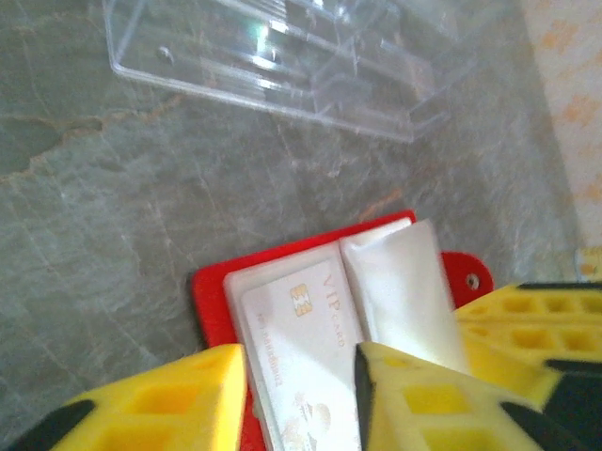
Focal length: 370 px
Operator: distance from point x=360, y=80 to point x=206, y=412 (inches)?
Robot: 8.4 in.
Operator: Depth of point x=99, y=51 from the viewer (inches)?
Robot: 4.9 in.
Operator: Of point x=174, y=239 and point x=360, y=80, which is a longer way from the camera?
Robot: Point x=360, y=80.
